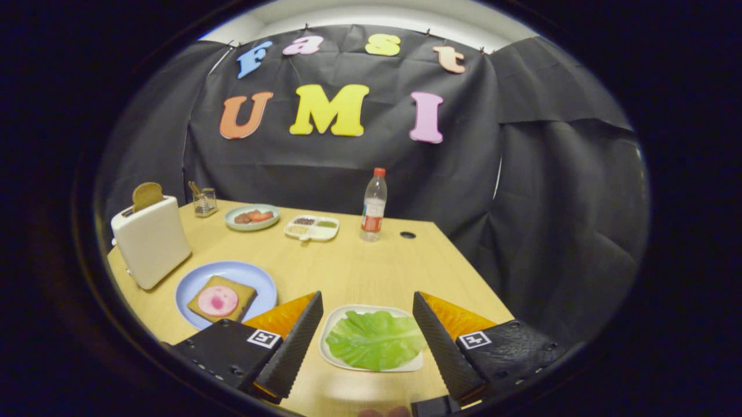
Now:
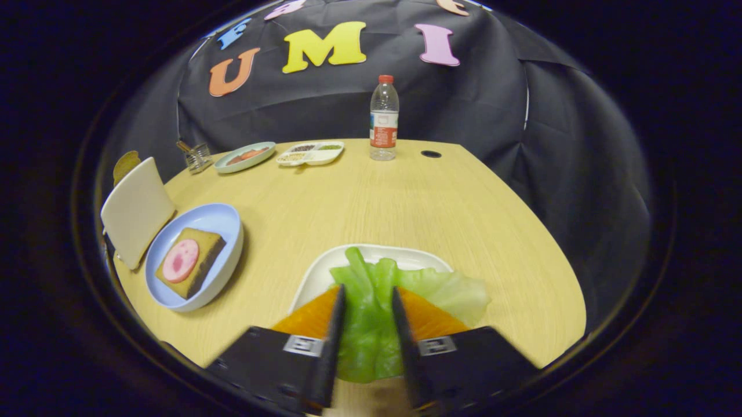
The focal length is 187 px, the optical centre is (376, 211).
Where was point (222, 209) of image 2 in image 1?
[251, 269]
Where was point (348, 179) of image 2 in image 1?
[344, 256]
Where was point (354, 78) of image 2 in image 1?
[351, 152]
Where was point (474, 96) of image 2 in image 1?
[451, 174]
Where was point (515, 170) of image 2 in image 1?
[482, 237]
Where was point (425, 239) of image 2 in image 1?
[400, 302]
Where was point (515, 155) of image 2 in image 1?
[483, 224]
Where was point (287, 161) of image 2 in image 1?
[294, 233]
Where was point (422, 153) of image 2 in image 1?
[400, 234]
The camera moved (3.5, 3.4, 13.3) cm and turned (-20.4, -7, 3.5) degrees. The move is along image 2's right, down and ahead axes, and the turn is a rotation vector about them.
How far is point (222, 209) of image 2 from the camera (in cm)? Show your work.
Match in image 1: (251, 269)
Lens distortion: too large to triangulate
Depth by eye ≈ 22.0 cm
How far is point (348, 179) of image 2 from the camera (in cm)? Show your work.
Match in image 1: (344, 256)
Lens distortion: too large to triangulate
Depth by eye ≈ 34.8 cm
